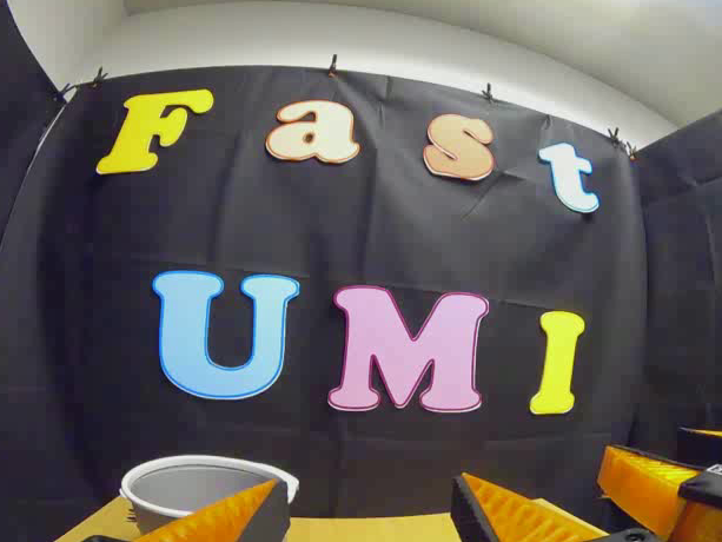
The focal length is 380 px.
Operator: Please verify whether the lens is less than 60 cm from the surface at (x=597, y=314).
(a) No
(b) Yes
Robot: a
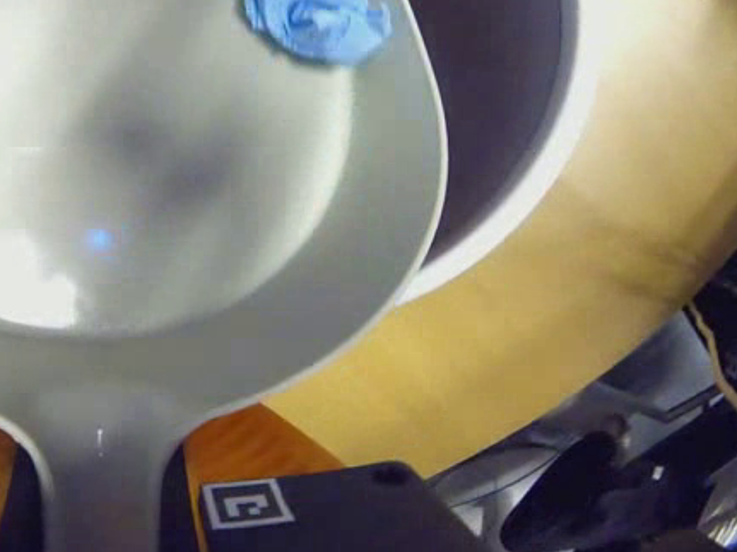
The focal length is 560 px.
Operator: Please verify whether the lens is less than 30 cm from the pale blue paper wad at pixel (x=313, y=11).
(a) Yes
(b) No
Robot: a
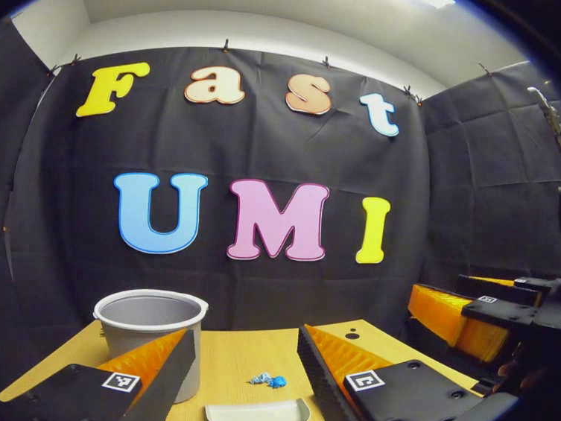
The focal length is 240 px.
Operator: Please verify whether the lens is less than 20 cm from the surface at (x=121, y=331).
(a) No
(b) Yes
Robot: a
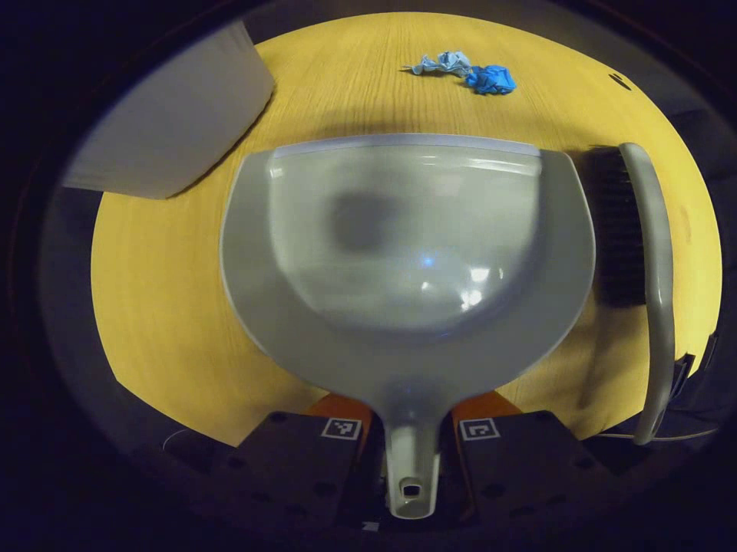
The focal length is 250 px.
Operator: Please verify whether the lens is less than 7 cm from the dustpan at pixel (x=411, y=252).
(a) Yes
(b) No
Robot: b
